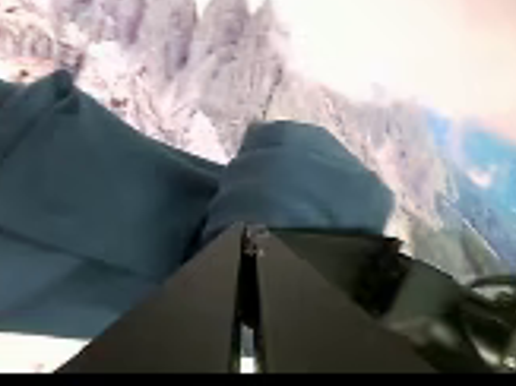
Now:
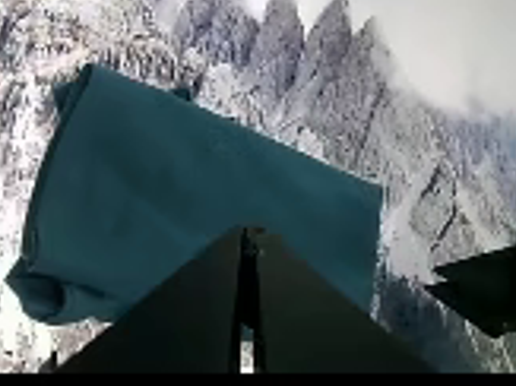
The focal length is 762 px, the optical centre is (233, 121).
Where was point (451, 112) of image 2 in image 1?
[352, 96]
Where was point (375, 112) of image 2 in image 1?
[273, 95]
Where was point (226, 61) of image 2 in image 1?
[110, 39]
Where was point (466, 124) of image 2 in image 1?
[368, 109]
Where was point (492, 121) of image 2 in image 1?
[394, 106]
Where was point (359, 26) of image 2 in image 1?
[257, 5]
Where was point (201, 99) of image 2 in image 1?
[83, 81]
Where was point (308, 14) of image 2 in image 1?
out of view
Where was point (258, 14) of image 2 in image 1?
out of view
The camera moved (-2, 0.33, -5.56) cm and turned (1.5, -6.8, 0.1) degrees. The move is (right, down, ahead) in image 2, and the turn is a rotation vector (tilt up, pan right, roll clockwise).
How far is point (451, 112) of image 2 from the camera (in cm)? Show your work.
In image 1: (352, 96)
Lens distortion: small
Corrected for the turn = (352, 96) rotated by (-1.5, 6.8, -0.1) degrees = (447, 115)
Parallax in x = 447 − 451 = -4 px, too small to triangulate
Depth by eye ≈ 89.8 cm
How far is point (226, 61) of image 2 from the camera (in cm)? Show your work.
In image 1: (110, 39)
Lens distortion: small
Corrected for the turn = (110, 39) rotated by (-1.5, 6.8, -0.1) degrees = (202, 60)
Parallax in x = 202 − 226 = -24 px
Pixels from centre = 202 − 233 = -31 px
Depth = (focal length × move right − pixels from centre × move ahead) / parallax = (762 × (-2) − (-31) × (-5.56)) / (-24) = (-1524 − 172.36) / (-24) = -1696.36 / (-24) = 70.7 cm
